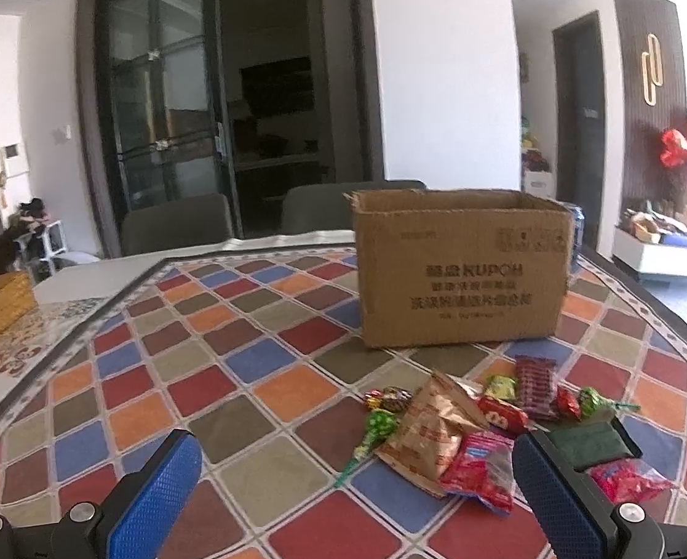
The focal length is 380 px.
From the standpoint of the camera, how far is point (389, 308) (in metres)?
0.381

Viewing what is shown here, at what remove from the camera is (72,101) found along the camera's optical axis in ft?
4.952

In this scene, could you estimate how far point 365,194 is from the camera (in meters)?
0.478

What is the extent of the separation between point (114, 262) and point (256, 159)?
9.439 feet

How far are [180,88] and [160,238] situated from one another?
1053 millimetres

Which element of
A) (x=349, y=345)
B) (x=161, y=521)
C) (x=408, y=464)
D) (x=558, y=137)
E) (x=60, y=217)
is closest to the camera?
(x=161, y=521)

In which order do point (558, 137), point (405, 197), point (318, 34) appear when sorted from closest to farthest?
1. point (405, 197)
2. point (318, 34)
3. point (558, 137)

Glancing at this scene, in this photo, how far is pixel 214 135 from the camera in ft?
5.423

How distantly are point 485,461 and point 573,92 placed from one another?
3825mm

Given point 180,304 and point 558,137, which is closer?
point 180,304

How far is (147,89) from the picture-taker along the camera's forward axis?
1.597 metres

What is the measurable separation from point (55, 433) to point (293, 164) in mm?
3431

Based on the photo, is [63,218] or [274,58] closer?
[63,218]

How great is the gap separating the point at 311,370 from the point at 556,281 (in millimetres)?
278

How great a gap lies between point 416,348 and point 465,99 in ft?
4.543

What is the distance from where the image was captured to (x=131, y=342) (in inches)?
18.77

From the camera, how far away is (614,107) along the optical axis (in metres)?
1.991

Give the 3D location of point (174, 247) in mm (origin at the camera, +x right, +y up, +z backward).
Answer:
(-490, 104, -1026)

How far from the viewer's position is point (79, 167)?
1.647 meters

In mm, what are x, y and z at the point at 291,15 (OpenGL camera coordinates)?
(-484, 2436, -2827)

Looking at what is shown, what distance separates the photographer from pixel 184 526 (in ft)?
0.688

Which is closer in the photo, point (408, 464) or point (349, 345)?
point (408, 464)

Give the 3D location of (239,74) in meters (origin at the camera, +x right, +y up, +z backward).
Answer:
(-1.028, 2.058, -3.268)
